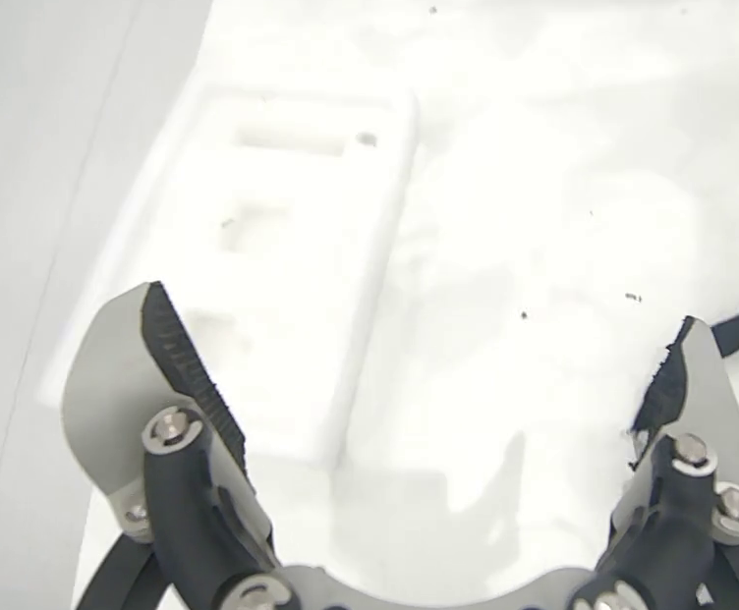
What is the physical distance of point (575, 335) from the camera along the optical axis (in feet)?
1.059

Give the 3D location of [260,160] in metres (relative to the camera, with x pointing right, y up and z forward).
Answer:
(-0.087, 0.116, 0.391)

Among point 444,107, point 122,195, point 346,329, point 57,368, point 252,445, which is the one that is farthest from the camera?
point 122,195

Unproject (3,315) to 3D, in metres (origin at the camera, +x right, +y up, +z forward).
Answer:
(-0.842, -0.024, 1.174)

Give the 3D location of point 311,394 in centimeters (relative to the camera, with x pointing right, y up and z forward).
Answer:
(-3.6, -5.5, 30.1)

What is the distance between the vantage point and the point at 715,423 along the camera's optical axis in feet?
0.270

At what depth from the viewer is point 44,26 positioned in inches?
61.17

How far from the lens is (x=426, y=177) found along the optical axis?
39.7 cm

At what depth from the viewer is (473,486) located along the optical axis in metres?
0.298

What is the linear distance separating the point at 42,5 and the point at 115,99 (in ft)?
1.958

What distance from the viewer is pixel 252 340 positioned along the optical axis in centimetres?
32.8

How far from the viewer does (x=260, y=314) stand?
33.5cm

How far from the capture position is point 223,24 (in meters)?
0.509

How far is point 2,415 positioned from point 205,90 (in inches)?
39.35

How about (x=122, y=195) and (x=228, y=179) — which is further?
(x=122, y=195)

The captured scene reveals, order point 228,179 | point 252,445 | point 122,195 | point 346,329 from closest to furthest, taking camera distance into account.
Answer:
point 252,445 → point 346,329 → point 228,179 → point 122,195

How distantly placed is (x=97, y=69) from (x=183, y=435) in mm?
1693

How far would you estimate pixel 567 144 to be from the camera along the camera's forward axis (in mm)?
386

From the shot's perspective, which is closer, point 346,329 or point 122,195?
point 346,329

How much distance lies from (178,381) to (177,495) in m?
0.027

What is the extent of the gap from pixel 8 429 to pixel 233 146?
1.002 m

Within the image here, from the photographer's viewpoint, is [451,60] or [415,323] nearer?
[415,323]

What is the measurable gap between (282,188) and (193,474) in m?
0.320
